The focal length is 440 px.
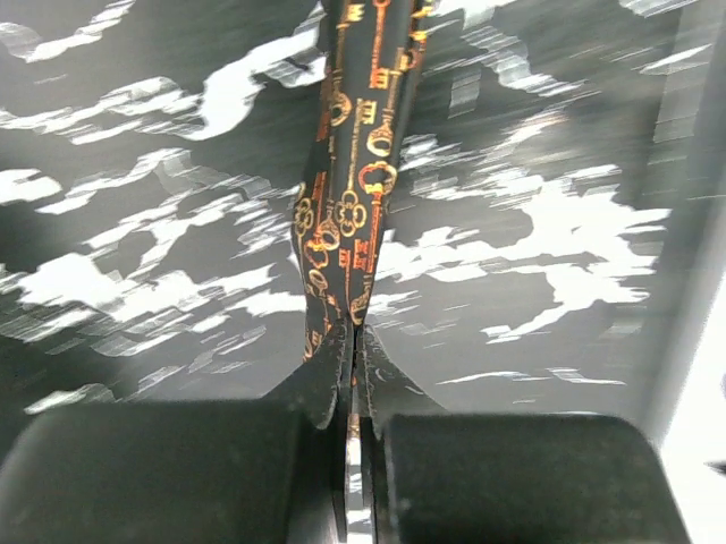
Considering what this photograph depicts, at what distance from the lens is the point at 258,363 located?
10.08 inches

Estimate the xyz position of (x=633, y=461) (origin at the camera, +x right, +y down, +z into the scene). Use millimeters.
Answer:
(20, 14, 32)

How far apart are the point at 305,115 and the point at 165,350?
164mm

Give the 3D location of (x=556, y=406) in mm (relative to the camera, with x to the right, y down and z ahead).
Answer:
(109, 74, 250)

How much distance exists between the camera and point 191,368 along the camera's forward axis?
0.264 metres

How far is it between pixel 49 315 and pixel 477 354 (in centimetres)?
24.4

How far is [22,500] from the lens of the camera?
0.030m

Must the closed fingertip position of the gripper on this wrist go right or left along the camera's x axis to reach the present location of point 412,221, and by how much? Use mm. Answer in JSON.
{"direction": "right", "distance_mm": 23}

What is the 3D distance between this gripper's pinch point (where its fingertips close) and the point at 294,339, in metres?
0.103

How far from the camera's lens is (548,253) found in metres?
0.201

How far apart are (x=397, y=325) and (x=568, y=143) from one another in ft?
0.381

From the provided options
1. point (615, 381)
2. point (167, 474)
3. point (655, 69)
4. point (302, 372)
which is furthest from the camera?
point (615, 381)

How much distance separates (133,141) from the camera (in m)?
0.194

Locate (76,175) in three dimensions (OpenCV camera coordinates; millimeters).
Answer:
(-135, -47, 205)

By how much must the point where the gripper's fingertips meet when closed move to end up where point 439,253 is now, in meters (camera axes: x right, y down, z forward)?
(0.037, -0.030, 0.058)

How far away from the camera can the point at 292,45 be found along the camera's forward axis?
0.168 metres

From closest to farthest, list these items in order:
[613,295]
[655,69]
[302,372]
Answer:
1. [302,372]
2. [655,69]
3. [613,295]

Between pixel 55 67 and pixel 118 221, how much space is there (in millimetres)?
70

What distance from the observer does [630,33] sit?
15.5 cm

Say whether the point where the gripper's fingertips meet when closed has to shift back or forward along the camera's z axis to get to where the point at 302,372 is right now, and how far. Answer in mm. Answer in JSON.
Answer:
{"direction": "back", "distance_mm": 52}

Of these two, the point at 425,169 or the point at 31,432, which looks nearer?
the point at 31,432

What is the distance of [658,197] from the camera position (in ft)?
0.601

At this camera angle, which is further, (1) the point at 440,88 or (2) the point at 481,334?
(2) the point at 481,334

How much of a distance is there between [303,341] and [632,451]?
219mm

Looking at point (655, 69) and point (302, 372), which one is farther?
point (655, 69)

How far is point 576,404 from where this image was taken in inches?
9.73

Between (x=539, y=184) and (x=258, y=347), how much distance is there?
16.8 centimetres
